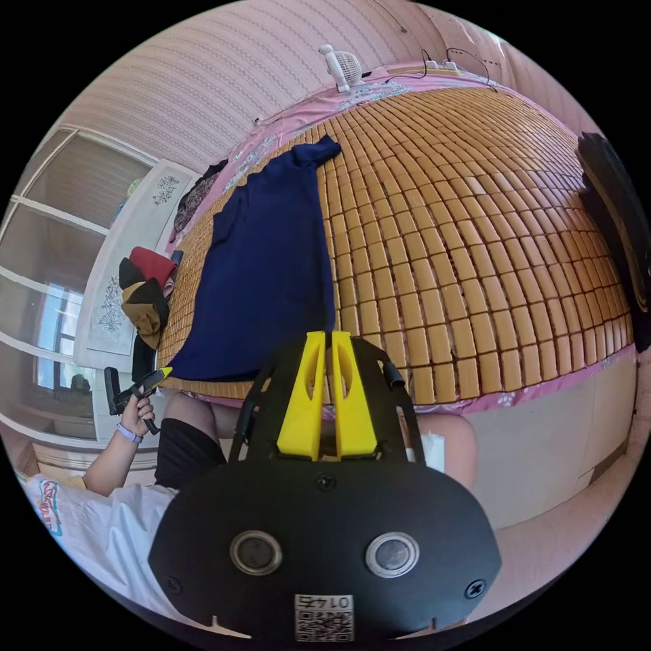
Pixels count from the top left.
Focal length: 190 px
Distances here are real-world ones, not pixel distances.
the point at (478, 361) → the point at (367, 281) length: 5.8 inches
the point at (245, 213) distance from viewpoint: 15.6 inches
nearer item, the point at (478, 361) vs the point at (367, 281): the point at (478, 361)
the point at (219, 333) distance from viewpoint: 13.6 inches
